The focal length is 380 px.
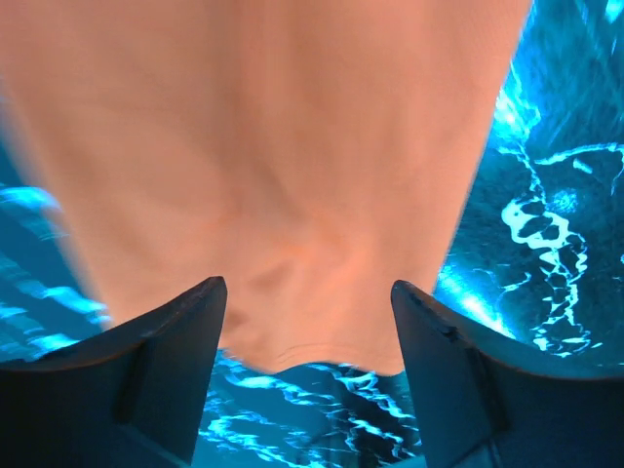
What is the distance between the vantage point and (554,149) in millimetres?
172

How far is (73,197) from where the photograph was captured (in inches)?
7.90

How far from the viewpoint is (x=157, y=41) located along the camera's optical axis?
15.4cm

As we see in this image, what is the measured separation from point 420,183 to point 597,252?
0.109 metres

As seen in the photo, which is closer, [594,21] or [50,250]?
[594,21]

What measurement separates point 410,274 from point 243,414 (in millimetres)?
202

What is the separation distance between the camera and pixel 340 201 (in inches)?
7.65

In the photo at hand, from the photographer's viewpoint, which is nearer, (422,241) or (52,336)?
(422,241)

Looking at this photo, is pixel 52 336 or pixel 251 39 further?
pixel 52 336

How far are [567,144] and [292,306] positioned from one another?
0.170m

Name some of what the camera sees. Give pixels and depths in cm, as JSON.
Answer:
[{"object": "shirt", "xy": [283, 175], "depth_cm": 18.7}]

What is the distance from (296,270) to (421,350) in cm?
12.2

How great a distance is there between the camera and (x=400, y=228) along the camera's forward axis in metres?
0.202

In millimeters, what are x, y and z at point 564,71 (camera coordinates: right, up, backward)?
(102, 67, -153)

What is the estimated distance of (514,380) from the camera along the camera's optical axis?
5.9 cm

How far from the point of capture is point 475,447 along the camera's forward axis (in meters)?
0.074

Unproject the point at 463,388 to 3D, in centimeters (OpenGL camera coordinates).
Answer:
(3.2, -3.2, -7.9)

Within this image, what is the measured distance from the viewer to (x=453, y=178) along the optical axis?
18.3cm
